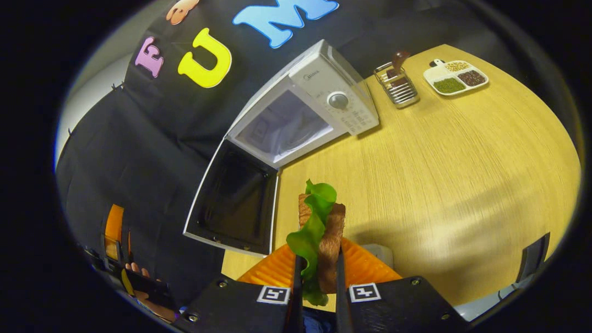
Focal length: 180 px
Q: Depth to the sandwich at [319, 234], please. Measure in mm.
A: 117 mm.
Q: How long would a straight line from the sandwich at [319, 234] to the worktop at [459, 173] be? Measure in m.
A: 0.253 m.
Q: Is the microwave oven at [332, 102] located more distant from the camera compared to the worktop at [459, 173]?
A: Yes.
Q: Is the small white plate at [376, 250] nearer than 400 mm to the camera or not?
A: Yes.
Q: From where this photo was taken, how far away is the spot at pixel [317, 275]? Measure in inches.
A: 3.9 in.
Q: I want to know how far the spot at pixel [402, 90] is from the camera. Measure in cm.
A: 31.4 cm.
